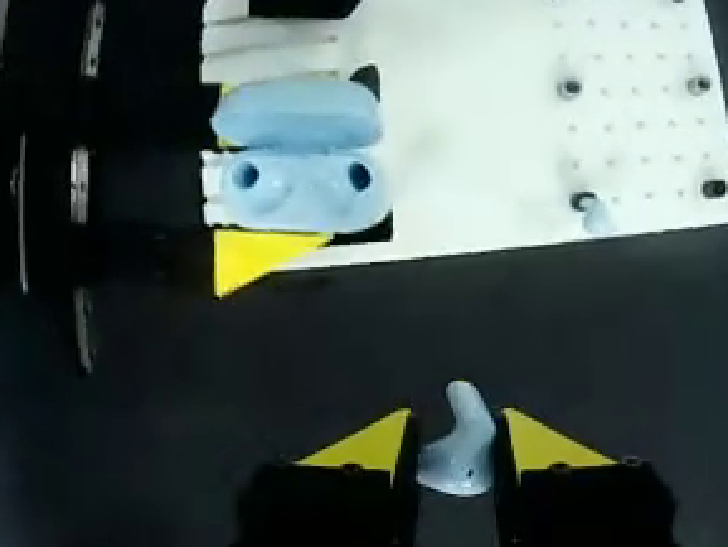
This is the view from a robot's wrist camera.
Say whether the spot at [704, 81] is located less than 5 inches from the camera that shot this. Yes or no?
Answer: no
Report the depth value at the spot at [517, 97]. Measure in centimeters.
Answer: 25.9 centimeters
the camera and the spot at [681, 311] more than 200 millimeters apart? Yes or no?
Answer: yes
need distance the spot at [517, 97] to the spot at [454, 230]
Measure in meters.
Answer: 0.078 meters
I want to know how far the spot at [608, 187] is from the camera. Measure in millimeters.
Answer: 257 millimeters
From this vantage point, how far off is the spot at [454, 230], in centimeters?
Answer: 26.8 centimeters
